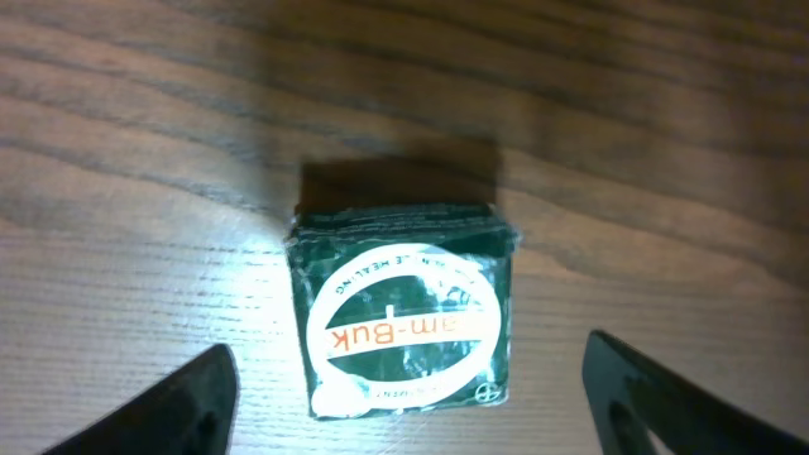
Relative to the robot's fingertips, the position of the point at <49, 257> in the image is higher.
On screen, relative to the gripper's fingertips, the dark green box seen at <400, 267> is higher.
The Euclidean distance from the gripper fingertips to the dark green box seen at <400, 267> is 1.1 inches.
